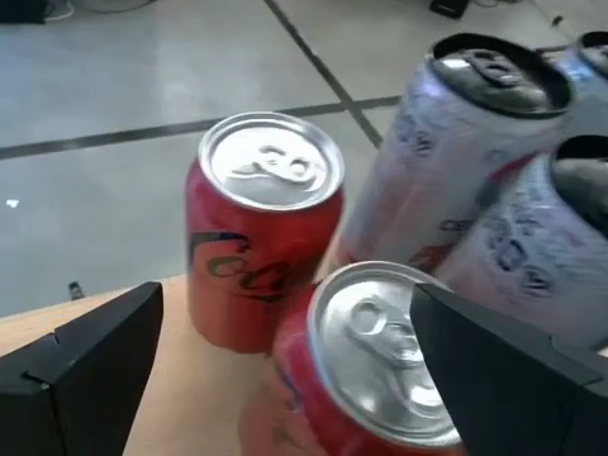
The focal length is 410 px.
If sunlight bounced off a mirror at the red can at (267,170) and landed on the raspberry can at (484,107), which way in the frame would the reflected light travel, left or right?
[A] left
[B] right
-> B
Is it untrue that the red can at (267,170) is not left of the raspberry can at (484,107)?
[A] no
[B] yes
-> B
